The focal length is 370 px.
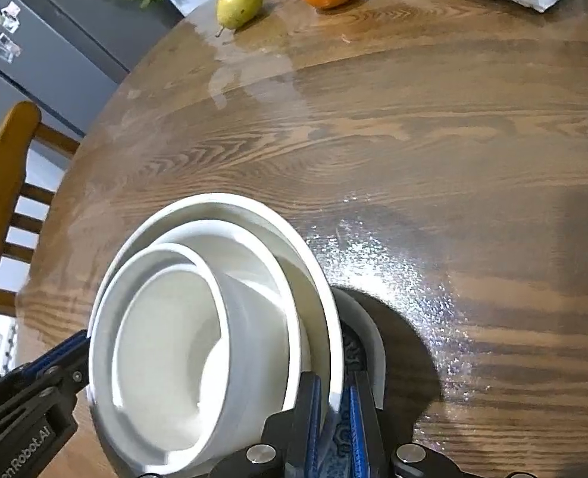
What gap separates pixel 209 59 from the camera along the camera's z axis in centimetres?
41.2

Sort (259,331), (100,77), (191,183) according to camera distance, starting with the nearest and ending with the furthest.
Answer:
(259,331) < (191,183) < (100,77)

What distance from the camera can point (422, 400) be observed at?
0.497ft

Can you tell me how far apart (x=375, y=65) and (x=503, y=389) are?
0.248 metres

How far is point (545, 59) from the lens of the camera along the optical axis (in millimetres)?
199

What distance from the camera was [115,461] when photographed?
0.426 feet

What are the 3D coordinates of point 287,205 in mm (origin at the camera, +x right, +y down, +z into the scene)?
(-4, -22, 241)

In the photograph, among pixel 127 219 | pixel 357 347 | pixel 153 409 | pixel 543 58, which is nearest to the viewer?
pixel 153 409

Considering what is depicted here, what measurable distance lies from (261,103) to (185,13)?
131.5cm

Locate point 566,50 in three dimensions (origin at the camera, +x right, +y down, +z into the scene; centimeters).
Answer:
(19.6, -15.3, 19.3)

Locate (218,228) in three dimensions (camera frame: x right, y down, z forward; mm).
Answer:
(-30, -4, 145)

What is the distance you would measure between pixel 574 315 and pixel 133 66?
4.627 feet

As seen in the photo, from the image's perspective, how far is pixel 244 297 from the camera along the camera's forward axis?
122mm

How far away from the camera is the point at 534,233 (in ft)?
0.520

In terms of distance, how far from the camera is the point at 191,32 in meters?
0.508

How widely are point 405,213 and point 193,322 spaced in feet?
0.413

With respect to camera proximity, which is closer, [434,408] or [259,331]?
[259,331]

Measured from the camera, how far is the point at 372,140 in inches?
9.18

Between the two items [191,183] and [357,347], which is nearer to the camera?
[357,347]

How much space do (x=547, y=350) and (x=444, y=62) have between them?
21.2 cm

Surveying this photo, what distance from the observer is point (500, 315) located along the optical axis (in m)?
0.151

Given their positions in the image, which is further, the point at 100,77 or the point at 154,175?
the point at 100,77

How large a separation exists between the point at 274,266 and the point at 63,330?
32.0 centimetres
